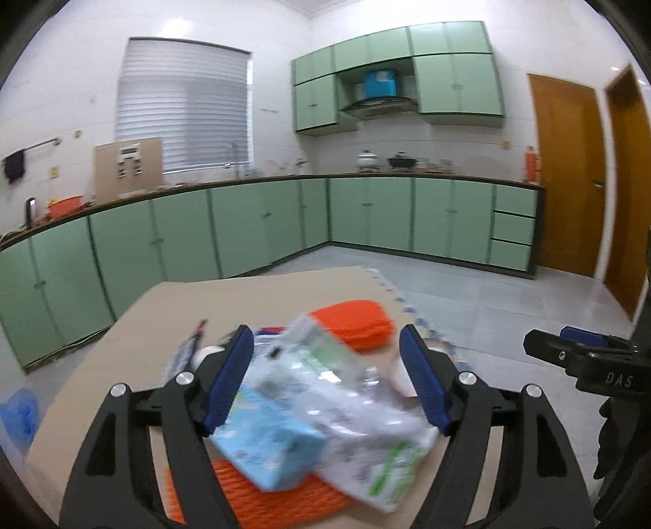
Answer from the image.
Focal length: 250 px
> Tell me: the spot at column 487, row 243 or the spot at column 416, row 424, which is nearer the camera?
The spot at column 416, row 424
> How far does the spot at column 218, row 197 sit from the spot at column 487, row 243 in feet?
6.9 ft
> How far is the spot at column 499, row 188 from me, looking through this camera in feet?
5.2 ft
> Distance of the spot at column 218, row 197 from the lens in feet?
5.3 ft
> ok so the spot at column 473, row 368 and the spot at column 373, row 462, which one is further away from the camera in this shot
The spot at column 473, row 368
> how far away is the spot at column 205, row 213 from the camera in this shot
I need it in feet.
5.1 ft
